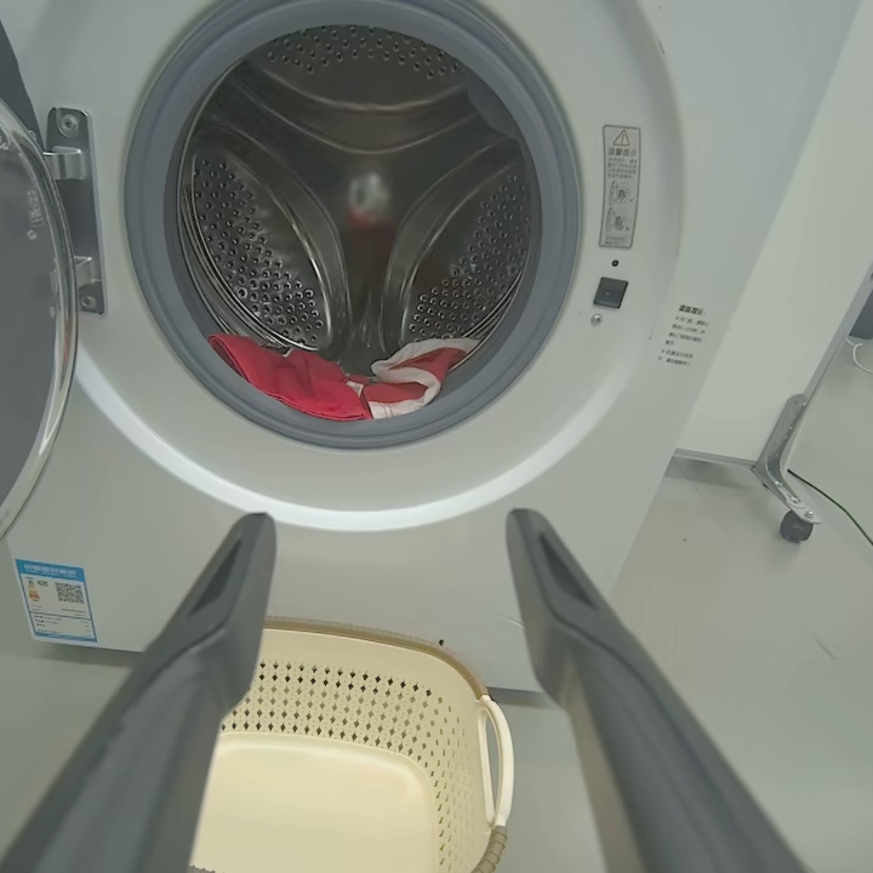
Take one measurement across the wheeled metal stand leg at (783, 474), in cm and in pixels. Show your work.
Physical size ≈ 22.8 cm
Opposite edges: (778, 418), (789, 541)
Size in the image = sqrt((789 - 778)^2 + (541 - 418)^2) = 123 px
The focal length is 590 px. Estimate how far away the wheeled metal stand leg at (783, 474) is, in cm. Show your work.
Depth = focal length * physical size / size in the image = 590 * 22.8 / 123 = 109.4 cm
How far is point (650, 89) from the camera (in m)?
0.351
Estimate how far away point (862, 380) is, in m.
1.942
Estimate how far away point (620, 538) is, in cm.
50.4
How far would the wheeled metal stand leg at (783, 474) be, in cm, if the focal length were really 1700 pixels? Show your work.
Depth = focal length * physical size / size in the image = 1700 * 22.8 / 123 = 315.1 cm
